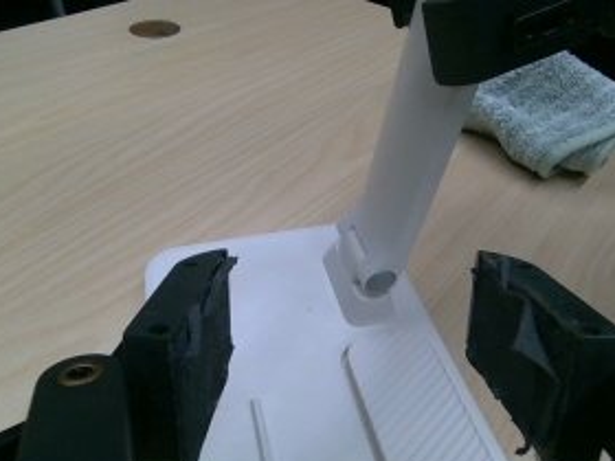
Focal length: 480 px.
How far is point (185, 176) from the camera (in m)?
0.303
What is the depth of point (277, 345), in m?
0.212
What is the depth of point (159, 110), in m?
0.357
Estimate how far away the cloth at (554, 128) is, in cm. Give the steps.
True size: about 7.8 cm
Opposite edges: (531, 167), (591, 70)
Apparent size = sqrt((591 - 531)^2 + (167 - 70)^2) = 114 px
Distance from the camera = focal length * true size / apparent size = 480 * 7.8 / 114 = 32.8 cm
